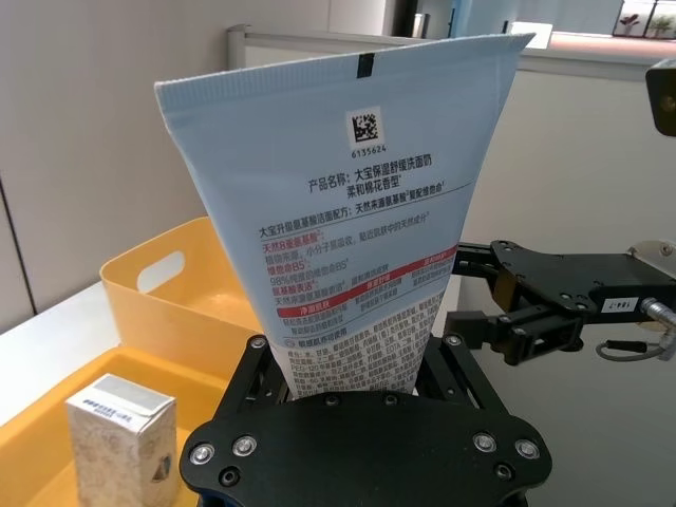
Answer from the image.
Estimate depth: the spot at pixel [373, 345].
[A] 17.5 centimetres [B] 11.6 centimetres [C] 26.4 centimetres [D] 7.6 centimetres
-> [B]
Which is at less depth: the spot at pixel [368, 371] or the spot at pixel [640, 368]?
[A] the spot at pixel [368, 371] [B] the spot at pixel [640, 368]
-> [A]
Are the camera and the spot at pixel [634, 466] separated by more than 40 centimetres?
[A] Yes [B] No
-> [A]
So how far is the spot at pixel [186, 72] from the spot at pixel [634, 466]?
[A] 172.9 centimetres [B] 100.7 centimetres [C] 296.8 centimetres
-> [B]
